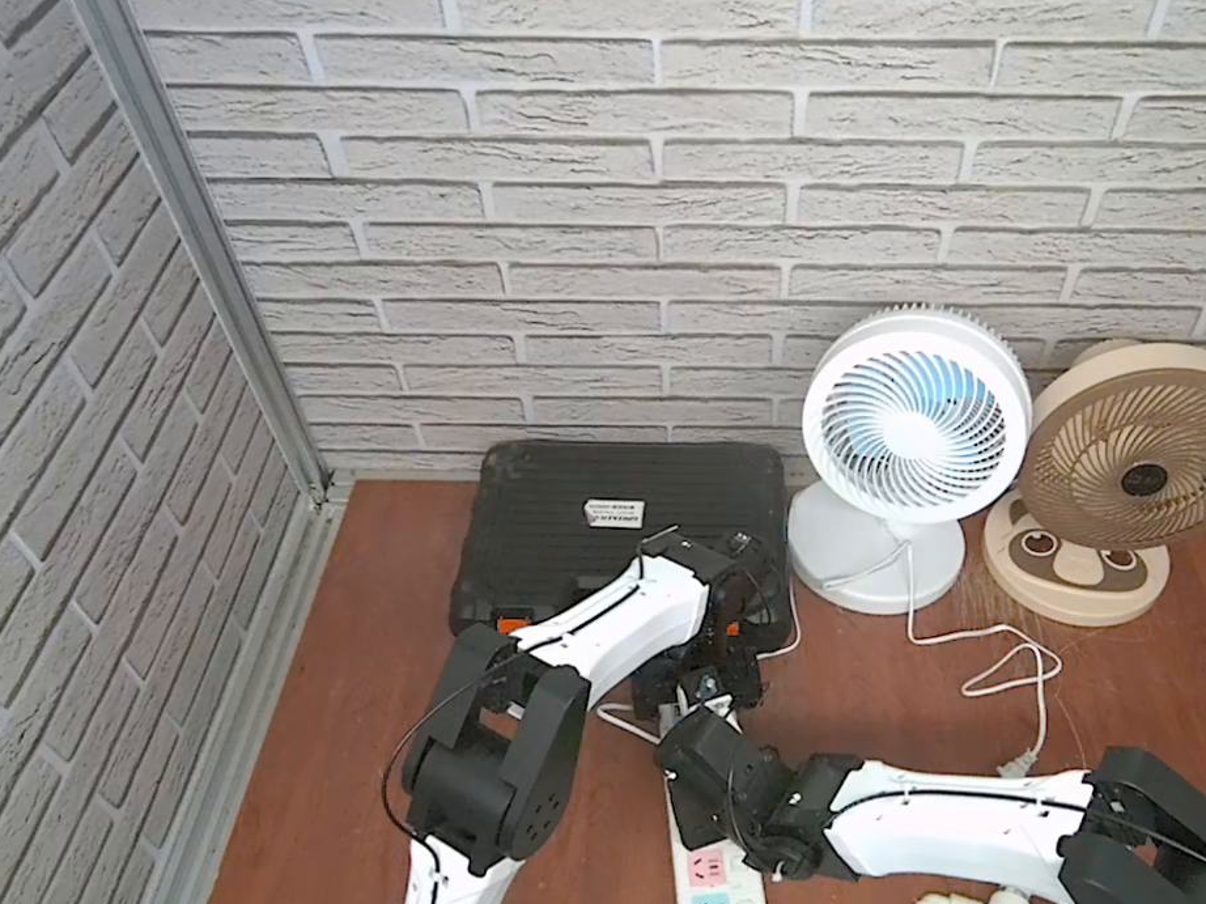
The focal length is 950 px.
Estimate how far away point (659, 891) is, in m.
0.894
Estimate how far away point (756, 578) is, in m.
0.868
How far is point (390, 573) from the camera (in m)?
1.144
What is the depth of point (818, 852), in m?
0.650
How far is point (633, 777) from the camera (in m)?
0.957
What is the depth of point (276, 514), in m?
1.185
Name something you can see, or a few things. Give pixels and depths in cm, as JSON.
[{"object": "white fan cable with plug", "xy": [1023, 763], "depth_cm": 93.7}, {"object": "white desk fan", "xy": [908, 437], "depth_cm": 93.4}, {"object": "black plastic tool case", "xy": [540, 521], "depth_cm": 108.1}, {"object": "beige bear desk fan", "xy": [1136, 454], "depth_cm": 92.3}]
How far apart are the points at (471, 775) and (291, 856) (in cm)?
44.1
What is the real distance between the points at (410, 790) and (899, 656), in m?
0.613
